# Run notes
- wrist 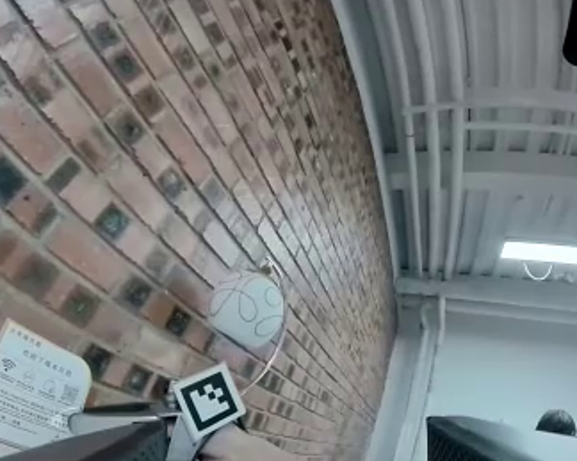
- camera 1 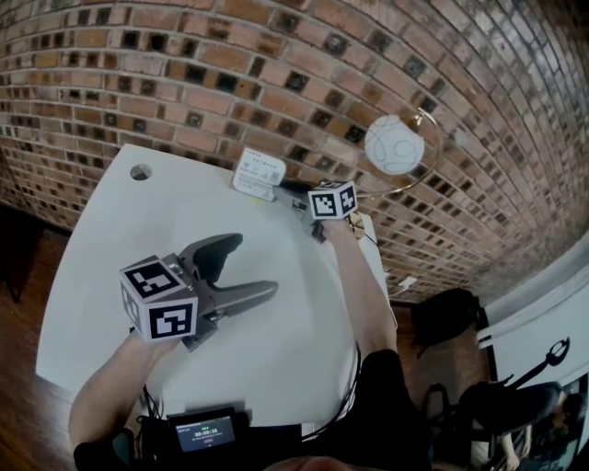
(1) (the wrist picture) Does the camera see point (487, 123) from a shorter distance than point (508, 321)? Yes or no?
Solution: yes
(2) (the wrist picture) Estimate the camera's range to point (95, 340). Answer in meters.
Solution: 0.32m
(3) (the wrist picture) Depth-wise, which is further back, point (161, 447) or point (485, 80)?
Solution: point (485, 80)
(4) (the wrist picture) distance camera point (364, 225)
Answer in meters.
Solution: 1.45m
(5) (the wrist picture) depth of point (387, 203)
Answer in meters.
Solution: 1.90m
